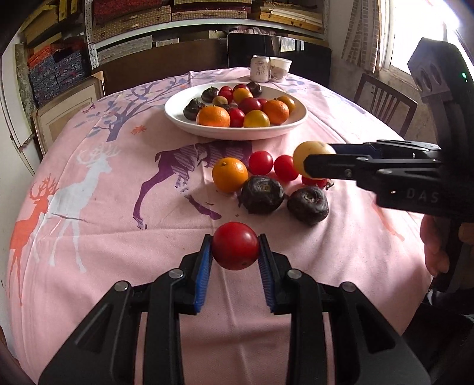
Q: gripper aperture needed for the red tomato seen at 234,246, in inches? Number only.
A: 1.1
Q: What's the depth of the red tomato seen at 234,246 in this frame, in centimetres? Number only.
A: 10.1
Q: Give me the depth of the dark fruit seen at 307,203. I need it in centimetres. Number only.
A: 15.9
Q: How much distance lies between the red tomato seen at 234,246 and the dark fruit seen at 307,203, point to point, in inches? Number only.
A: 3.6
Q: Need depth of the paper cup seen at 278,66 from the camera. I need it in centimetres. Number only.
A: 46.8
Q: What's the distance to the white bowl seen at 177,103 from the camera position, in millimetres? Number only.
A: 307
